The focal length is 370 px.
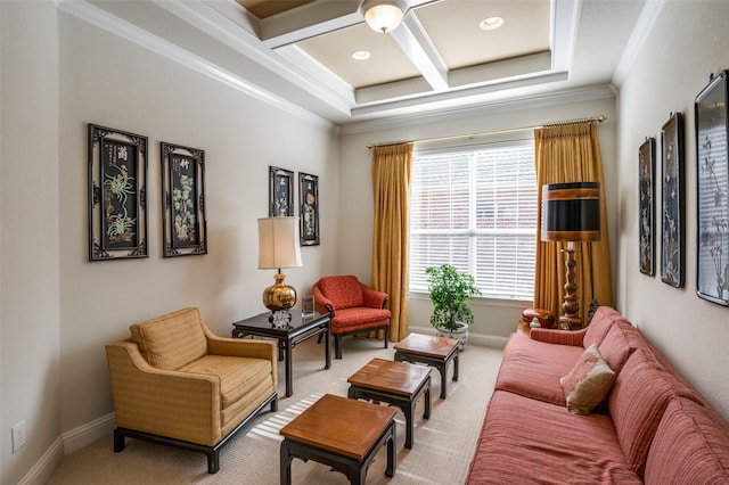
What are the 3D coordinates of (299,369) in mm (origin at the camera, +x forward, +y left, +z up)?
(3820, 670, -1300)

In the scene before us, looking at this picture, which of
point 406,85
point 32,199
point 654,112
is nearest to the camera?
point 32,199

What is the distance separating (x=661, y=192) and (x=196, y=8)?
10.6ft

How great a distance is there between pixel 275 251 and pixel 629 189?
10.5 feet

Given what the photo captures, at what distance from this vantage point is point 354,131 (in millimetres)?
5281

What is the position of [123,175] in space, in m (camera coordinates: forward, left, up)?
(2.69, 1.73, 0.48)

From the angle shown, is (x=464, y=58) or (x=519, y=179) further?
(x=519, y=179)

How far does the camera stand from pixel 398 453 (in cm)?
238

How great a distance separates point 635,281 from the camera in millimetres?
3033

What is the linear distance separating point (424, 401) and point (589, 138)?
10.5ft

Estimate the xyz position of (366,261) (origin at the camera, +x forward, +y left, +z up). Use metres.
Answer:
(5.25, -0.02, -0.26)

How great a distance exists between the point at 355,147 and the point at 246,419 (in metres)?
3.83

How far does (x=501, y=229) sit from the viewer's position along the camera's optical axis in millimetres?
4531

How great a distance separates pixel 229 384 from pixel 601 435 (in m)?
2.09

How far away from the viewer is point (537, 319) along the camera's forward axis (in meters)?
3.72

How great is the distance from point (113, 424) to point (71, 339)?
71 centimetres

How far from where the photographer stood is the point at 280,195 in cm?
429

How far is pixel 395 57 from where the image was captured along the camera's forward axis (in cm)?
369

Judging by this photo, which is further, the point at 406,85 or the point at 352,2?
the point at 406,85

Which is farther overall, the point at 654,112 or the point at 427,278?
the point at 427,278

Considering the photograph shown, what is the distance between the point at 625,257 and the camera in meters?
3.42

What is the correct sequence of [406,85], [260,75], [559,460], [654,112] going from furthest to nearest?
[406,85] > [260,75] > [654,112] > [559,460]

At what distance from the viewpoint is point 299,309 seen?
13.9 feet
